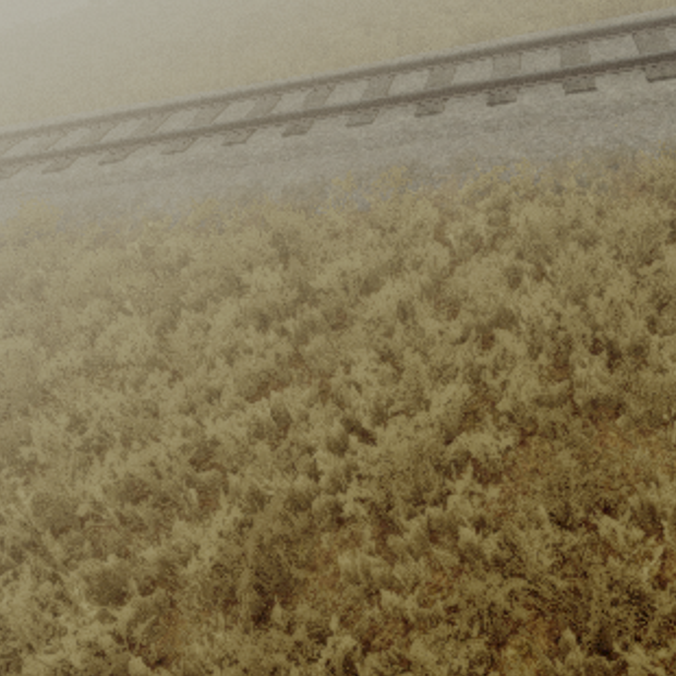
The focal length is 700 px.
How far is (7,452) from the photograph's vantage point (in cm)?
714

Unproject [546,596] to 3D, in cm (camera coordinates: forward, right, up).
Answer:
(446, 128, -155)

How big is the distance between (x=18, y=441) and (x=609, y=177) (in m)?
7.09

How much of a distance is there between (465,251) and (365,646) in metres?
4.57

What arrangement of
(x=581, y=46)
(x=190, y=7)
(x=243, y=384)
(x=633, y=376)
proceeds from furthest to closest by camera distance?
1. (x=190, y=7)
2. (x=581, y=46)
3. (x=243, y=384)
4. (x=633, y=376)

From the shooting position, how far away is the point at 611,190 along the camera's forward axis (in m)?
8.12

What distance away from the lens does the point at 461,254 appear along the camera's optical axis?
8085 mm

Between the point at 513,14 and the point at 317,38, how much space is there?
184 inches

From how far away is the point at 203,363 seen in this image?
7455 mm

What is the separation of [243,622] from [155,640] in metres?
0.85

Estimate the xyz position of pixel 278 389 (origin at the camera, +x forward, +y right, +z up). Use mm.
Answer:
(7240, -600, -483)

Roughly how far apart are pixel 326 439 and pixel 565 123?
18.6 feet

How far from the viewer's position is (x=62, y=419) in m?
6.97

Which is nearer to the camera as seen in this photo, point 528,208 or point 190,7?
point 528,208

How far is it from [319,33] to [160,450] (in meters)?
13.2

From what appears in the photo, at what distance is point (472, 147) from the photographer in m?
9.17

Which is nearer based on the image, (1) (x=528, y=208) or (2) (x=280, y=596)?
(2) (x=280, y=596)

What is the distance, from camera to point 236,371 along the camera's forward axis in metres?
7.01

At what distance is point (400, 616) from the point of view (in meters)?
5.01

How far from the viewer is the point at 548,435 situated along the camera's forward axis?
5.63 meters

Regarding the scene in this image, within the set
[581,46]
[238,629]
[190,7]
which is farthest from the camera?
[190,7]
